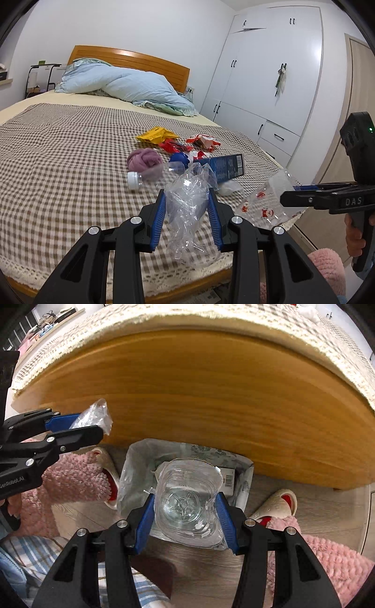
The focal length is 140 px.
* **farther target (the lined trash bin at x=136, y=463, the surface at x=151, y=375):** The lined trash bin at x=136, y=463
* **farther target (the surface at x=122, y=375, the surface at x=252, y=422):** The surface at x=252, y=422
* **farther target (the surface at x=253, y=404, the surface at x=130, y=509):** The surface at x=130, y=509
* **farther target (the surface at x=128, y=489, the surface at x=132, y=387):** The surface at x=128, y=489
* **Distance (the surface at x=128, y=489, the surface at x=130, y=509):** 0.050 m
